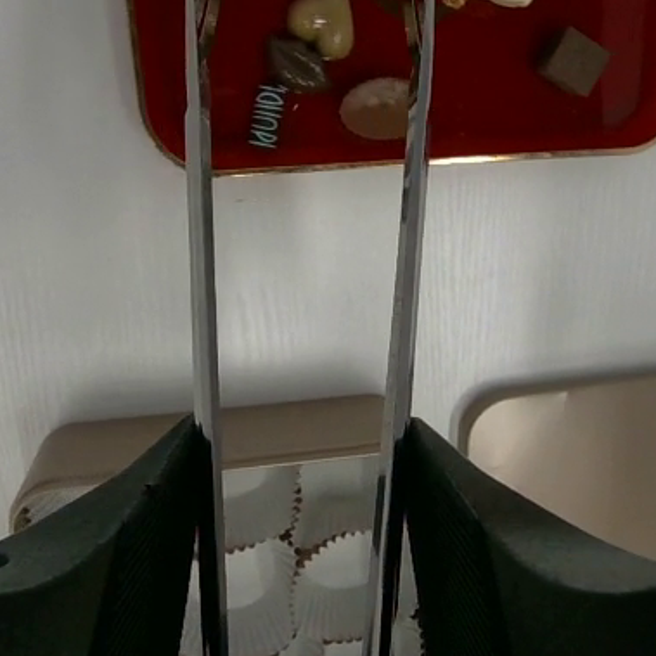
(1) Suppose the cream heart stays put and the brown square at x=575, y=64 is blown away from it. Would the brown square drift to the right in the photo?
Solution: yes
(2) Rotating the image by a full turn, which half holds the brown square, left or right?
Solution: right
